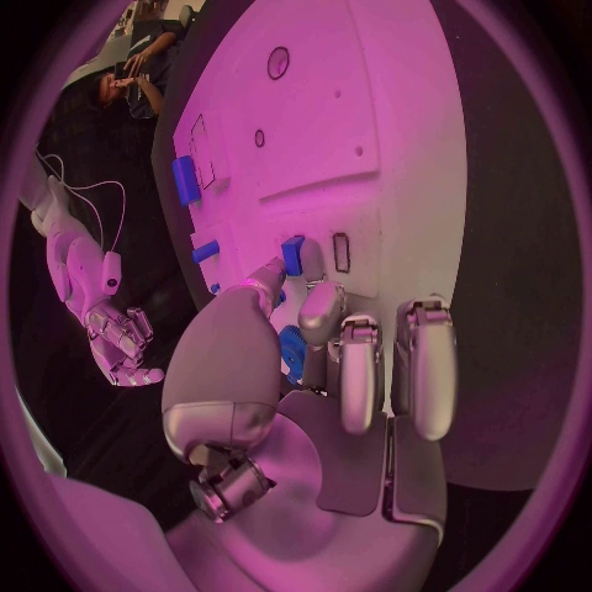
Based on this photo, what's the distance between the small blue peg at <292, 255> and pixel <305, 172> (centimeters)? That's roughly 5.2 centimeters.
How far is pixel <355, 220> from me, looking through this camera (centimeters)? About 10.7 centimeters.
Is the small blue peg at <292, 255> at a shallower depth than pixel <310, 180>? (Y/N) N.
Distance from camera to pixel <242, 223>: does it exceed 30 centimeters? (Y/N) N.
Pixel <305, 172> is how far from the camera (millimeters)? Estimated at 108 millimeters.
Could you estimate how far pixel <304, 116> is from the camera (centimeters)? 8.9 centimeters or so.
